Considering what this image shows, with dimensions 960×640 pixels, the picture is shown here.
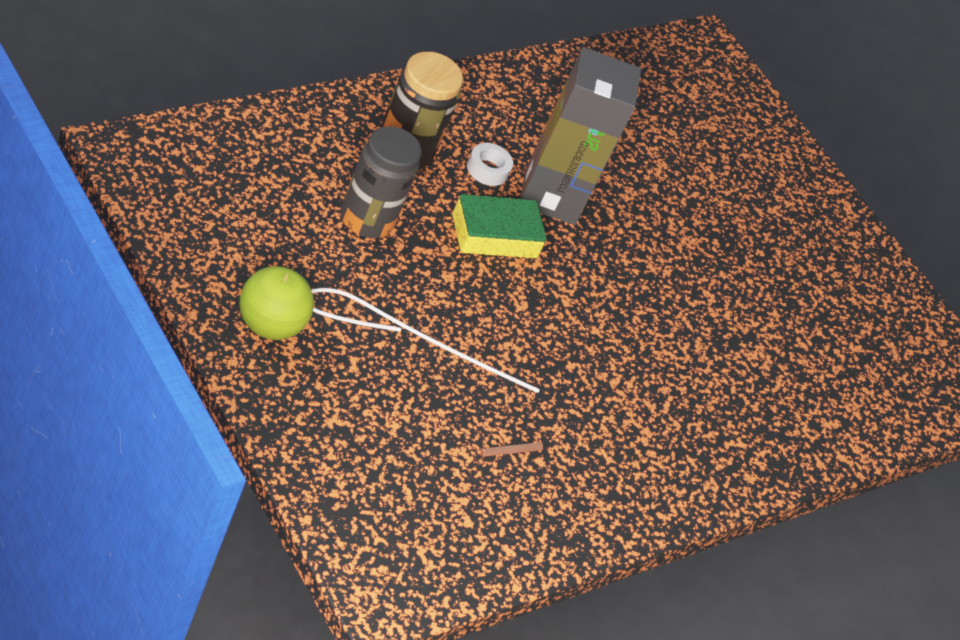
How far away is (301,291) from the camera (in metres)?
2.149

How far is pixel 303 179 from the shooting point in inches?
92.64

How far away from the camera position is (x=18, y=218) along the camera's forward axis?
5.743 feet

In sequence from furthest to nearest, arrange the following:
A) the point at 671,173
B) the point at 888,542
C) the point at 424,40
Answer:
the point at 424,40
the point at 888,542
the point at 671,173

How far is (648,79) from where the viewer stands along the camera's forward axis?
104.90 inches

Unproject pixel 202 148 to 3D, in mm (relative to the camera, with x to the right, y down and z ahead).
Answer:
(-313, -193, 2335)

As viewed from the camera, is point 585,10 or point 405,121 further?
point 585,10

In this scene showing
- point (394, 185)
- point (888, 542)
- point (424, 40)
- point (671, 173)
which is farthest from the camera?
point (424, 40)

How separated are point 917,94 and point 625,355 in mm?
1755

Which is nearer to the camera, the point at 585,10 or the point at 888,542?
the point at 888,542

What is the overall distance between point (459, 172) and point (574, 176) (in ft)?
0.470

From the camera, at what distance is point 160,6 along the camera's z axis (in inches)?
133.68

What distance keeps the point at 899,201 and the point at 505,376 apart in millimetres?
1610

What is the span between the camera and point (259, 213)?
2297 millimetres

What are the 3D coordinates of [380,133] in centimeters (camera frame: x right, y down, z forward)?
(-10.9, -20.3, 225.8)

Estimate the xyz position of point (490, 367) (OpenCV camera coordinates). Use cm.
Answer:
(1.1, 5.2, 225.1)

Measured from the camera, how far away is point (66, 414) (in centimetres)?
175.6

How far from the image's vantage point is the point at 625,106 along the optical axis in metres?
2.304

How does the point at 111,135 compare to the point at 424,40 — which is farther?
the point at 424,40

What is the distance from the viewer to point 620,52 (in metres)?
2.683

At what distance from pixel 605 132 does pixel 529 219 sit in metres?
0.135

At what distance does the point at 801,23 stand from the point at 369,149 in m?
1.866

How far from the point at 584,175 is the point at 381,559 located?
0.571 meters
